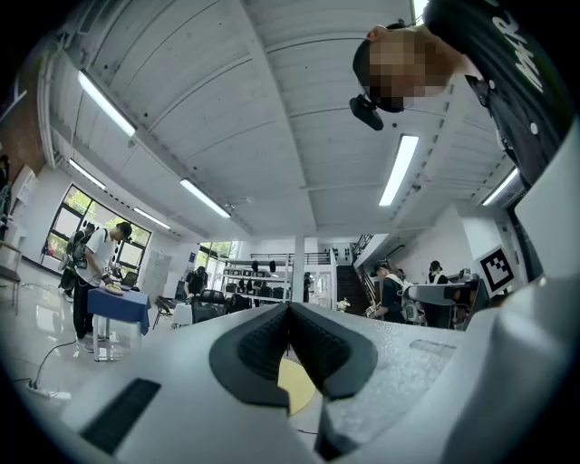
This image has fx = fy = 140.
<question>Let me know whether pixel x=200, y=186 is farther from the camera than 4 meters.</question>
<answer>No.</answer>
<question>Distance of pixel x=286, y=225 from the lens?</question>
<answer>3.7 meters.</answer>
<question>Camera distance of pixel x=301, y=199?</question>
<answer>2.7 meters.</answer>
<question>What's the z-distance of pixel x=250, y=263 from the camera?</question>
<answer>3.4 meters.</answer>
<question>What's the straight distance from pixel x=174, y=285 over to pixel x=286, y=225?</question>
<answer>5.2 meters.</answer>
<question>is pixel x=174, y=285 nearer to camera compared to pixel x=230, y=198</question>
<answer>No.</answer>
